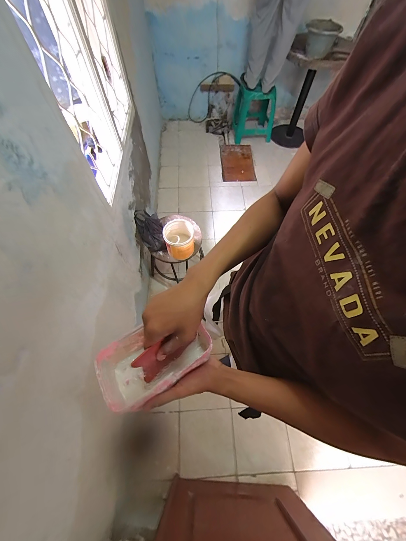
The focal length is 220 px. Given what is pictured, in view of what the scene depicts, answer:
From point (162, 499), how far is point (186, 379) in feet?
4.008

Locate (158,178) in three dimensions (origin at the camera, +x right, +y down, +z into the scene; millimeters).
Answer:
(-431, -889, 2119)

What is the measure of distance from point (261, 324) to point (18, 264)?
51.7 centimetres

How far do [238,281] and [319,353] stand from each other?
9.05 inches

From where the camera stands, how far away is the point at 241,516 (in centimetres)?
80.9

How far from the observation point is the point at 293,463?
45.59 inches

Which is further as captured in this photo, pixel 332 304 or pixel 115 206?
pixel 115 206

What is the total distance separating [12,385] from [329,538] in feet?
3.491

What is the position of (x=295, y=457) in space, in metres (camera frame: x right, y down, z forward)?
(0.495, 1.005, 1.173)

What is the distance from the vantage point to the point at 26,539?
0.483 meters

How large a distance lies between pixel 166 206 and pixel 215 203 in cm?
45.4

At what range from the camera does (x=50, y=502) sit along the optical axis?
55.0 cm

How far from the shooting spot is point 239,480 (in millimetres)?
1135

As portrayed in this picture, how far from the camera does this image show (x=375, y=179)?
174 millimetres

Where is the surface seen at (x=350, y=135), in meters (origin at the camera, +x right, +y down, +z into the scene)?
(0.135, -0.124, 0.200)

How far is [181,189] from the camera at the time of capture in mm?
2108

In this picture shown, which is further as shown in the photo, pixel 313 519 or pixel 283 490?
pixel 283 490

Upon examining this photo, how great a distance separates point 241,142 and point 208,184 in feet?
2.246

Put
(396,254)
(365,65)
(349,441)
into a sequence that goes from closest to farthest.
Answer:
(396,254)
(365,65)
(349,441)

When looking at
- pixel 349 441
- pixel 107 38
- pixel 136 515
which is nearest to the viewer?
pixel 349 441

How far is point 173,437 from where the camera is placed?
1228mm

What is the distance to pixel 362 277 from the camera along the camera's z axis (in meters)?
0.189

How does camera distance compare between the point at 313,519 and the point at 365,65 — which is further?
the point at 313,519
